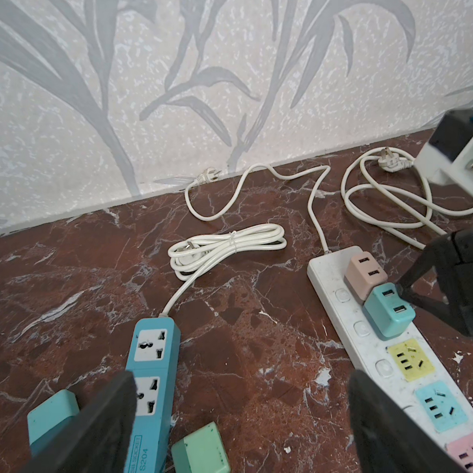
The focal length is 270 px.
Measured against the claw, the blue power strip at (151, 369) lies left.
For the jaws to reach the loose mint-green plug at (200, 448), they need to travel 0.038 m left, 0.194 m down and 0.079 m forward.
The camera sees the blue power strip at (151, 369) at a depth of 0.295 m.
